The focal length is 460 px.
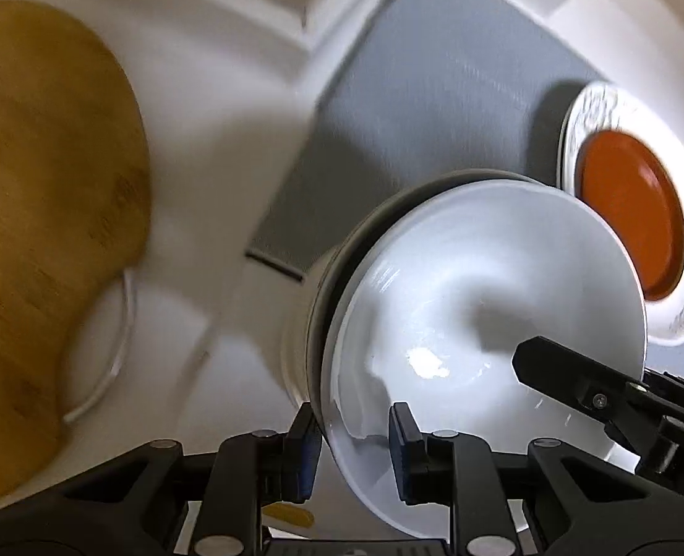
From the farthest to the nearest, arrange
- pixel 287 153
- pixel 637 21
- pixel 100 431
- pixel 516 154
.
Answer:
pixel 637 21, pixel 516 154, pixel 287 153, pixel 100 431

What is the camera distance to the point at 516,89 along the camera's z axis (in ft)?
1.106

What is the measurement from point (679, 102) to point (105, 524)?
633 mm

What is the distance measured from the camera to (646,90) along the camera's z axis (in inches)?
15.92

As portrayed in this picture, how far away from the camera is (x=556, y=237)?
161mm

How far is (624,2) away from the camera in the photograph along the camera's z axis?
0.402 meters

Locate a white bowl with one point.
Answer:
[485, 312]

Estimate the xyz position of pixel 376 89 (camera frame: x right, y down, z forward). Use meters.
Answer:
(0.023, -0.131, 0.302)

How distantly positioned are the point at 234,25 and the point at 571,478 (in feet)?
0.907

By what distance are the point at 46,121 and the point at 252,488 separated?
270 millimetres

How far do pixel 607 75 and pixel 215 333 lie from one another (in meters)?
0.437

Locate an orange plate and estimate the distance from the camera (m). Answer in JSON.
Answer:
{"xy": [634, 213], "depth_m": 0.351}

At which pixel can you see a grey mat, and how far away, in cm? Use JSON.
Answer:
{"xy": [423, 107], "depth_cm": 31.0}

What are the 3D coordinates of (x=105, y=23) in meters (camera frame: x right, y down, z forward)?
(-0.165, -0.179, 0.256)

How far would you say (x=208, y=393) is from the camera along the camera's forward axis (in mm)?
252

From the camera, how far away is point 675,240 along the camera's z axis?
0.361 metres

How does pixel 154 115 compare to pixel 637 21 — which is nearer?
pixel 154 115

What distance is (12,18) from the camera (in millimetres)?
228

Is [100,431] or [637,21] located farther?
[637,21]

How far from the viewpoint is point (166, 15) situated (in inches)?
9.76
